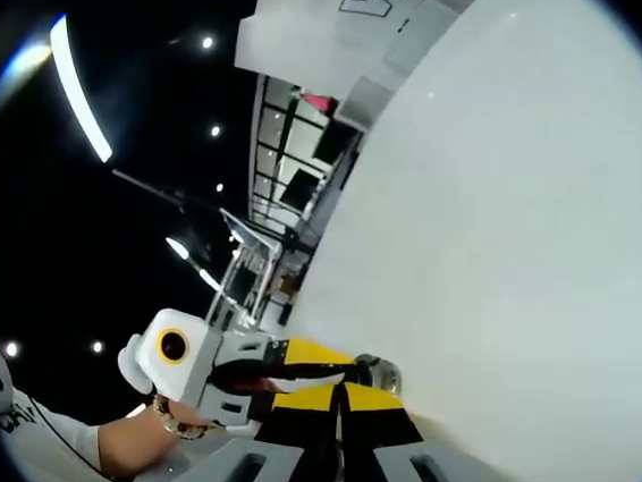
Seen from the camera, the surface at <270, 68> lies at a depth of 2.128 m.
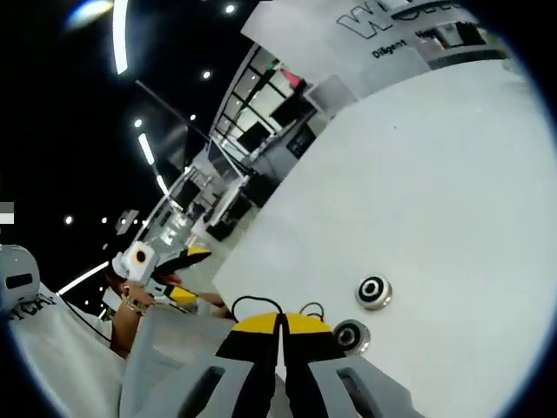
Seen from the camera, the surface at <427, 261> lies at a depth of 0.156 m.
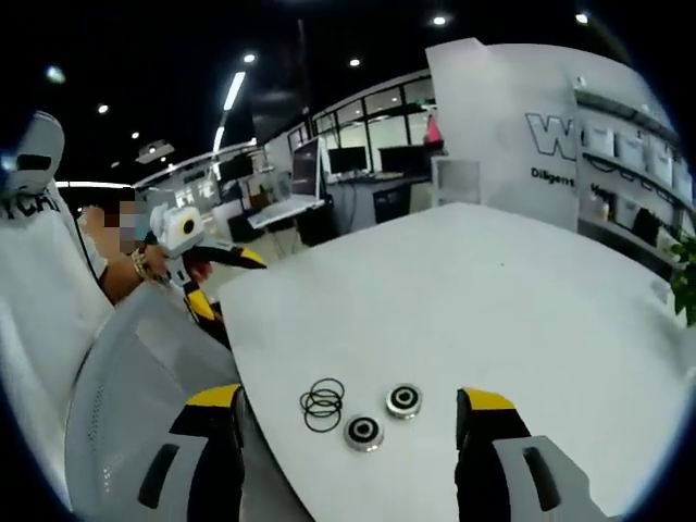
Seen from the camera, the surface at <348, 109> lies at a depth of 3.706 m.
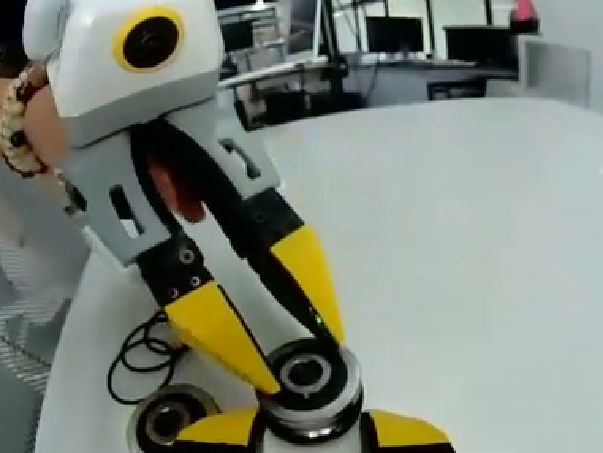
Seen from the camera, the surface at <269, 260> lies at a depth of 0.129 m.
